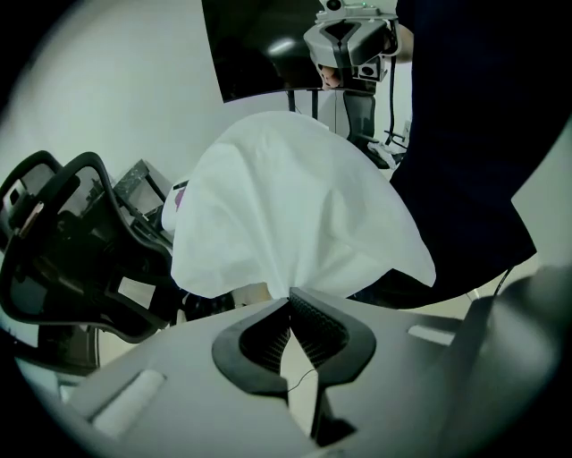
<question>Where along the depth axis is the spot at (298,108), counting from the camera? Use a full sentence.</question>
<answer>The camera sees the spot at (298,108) at a depth of 106.7 cm.</answer>
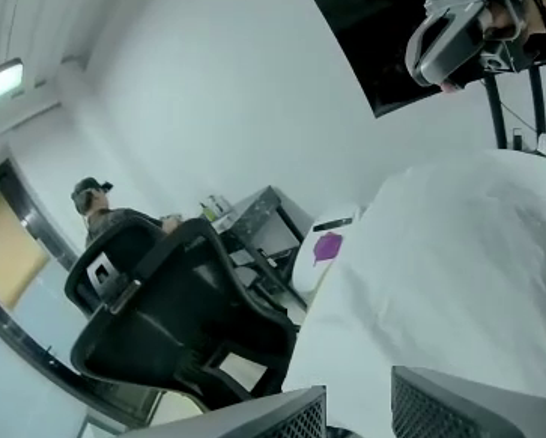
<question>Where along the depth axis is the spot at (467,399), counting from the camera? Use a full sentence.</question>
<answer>The camera sees the spot at (467,399) at a depth of 4.0 cm.</answer>
